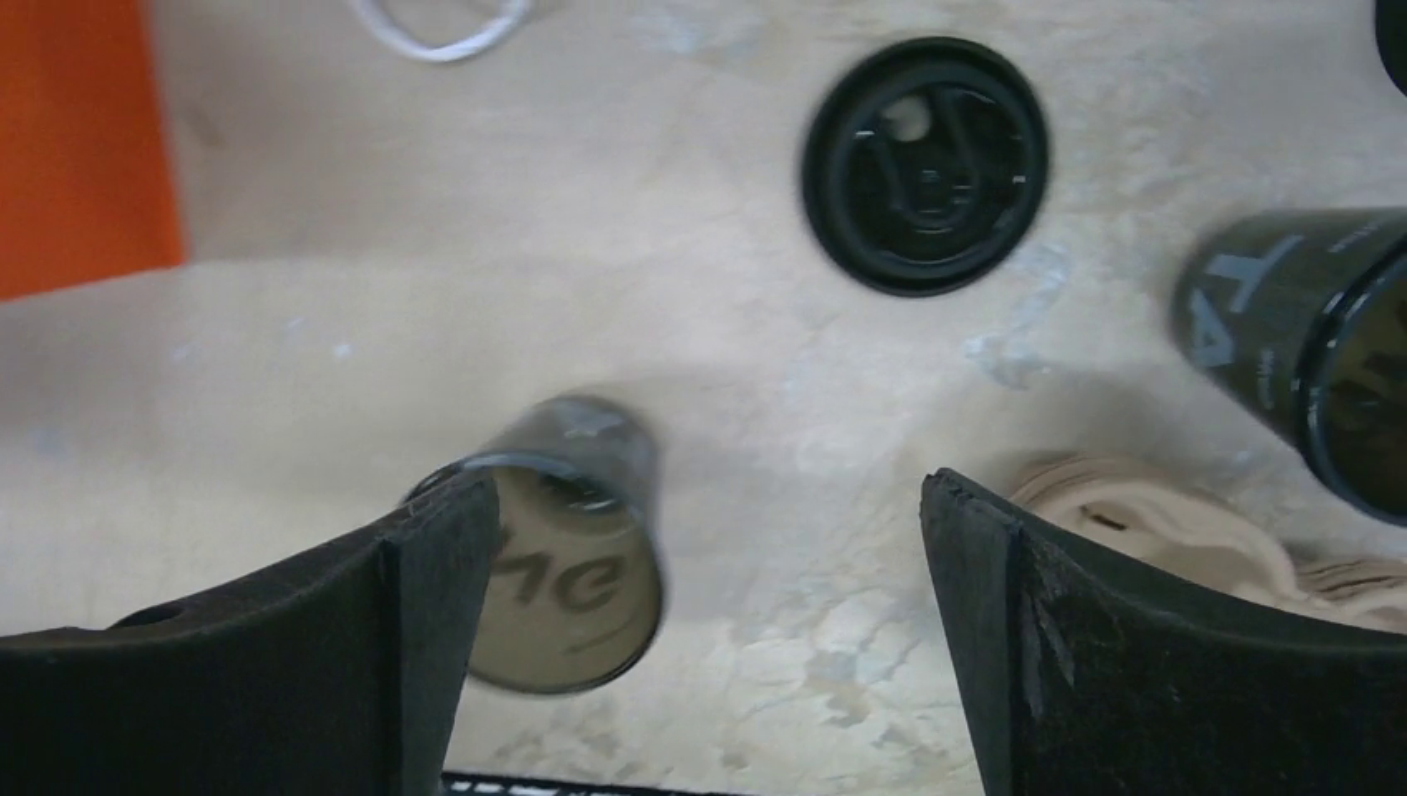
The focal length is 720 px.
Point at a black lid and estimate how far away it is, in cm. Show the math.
Position in the image: (925, 161)
Endpoints: (832, 91), (1018, 239)
Apparent size = √((1018 - 832)² + (239 - 91)²) = 238 px
Actual size ≈ 8.4 cm
Distance from the camera = focal length × actual size / apparent size = 720 × 8.4 / 238 = 25.4 cm
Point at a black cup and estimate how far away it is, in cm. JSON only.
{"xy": [1291, 289], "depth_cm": 20.3}
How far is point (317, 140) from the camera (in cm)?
26.9
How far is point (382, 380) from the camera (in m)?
0.303
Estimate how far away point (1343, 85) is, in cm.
24.7
